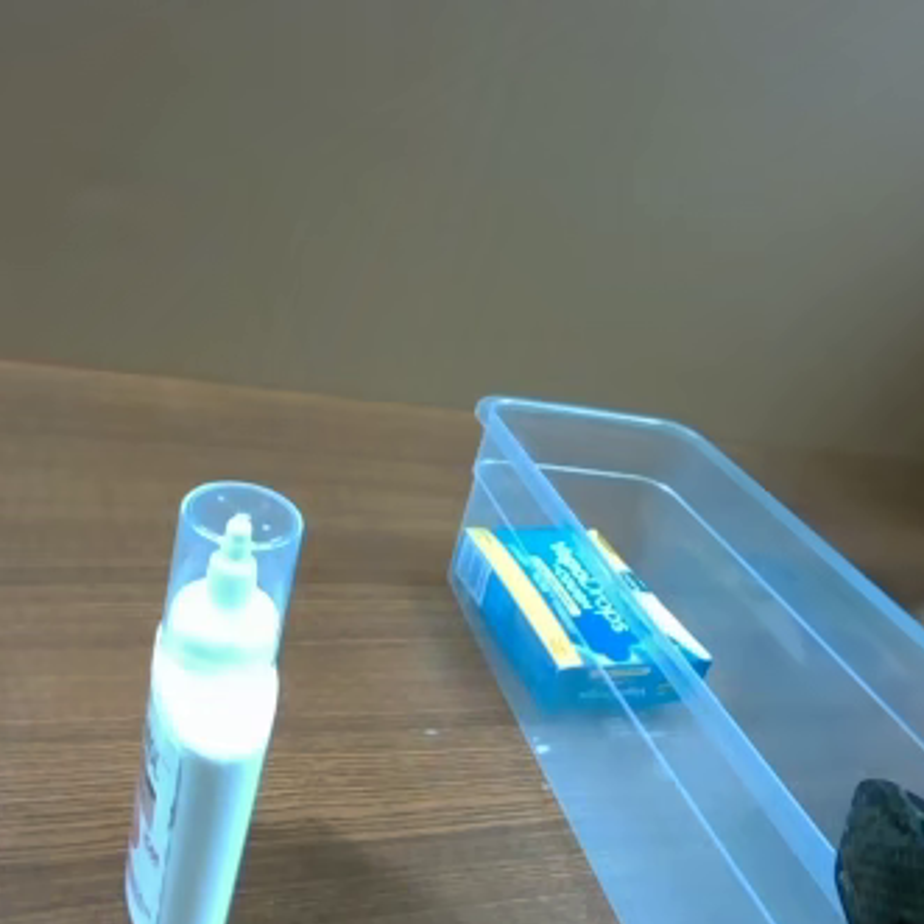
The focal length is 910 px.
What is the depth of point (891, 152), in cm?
67.2
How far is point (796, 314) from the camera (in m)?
0.733
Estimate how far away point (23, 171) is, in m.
0.515
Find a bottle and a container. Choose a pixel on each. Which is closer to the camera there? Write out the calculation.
Bottle: pixel (213, 693), depth ≈ 21.4 cm
Container: pixel (702, 783), depth ≈ 27.2 cm
Comparison: 21.4 < 27.2
Closer: bottle
